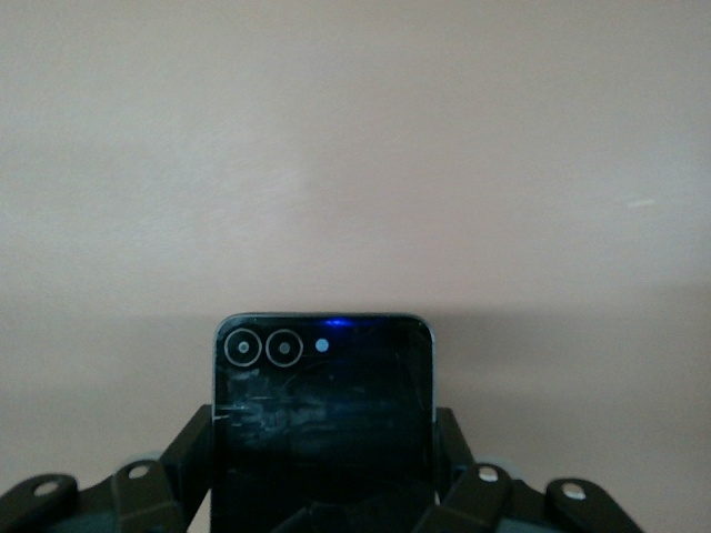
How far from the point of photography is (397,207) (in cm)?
23.9

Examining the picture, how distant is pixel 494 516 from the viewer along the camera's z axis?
0.093 metres

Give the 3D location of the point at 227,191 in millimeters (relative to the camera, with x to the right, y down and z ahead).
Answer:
(-71, -42, 234)

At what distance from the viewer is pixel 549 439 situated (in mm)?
245

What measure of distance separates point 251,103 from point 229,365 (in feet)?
0.498

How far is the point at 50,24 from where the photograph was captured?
22.8 cm

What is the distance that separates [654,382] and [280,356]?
22.7 cm

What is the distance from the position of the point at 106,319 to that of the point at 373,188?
162mm

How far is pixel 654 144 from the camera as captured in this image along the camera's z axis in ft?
0.807

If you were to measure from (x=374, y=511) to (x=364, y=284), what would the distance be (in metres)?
0.120

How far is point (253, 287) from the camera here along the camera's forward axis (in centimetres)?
23.6

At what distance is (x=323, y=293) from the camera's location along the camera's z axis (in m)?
0.238

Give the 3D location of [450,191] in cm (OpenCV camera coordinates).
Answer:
(5.1, -4.3, 24.0)

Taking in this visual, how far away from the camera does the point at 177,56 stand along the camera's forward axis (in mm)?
231

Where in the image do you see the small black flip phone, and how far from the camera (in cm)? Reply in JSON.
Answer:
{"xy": [322, 393], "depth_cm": 14.6}
